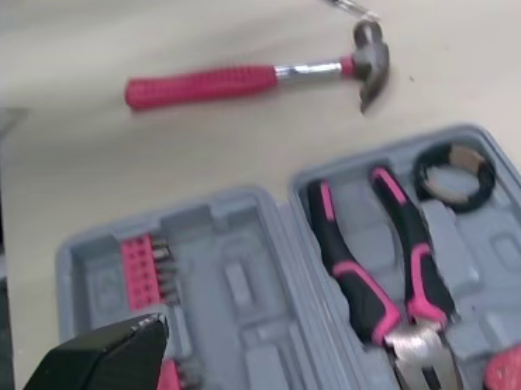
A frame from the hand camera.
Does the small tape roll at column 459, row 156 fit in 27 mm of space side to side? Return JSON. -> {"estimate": false}
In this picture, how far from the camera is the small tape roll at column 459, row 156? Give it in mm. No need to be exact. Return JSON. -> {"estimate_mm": 317}
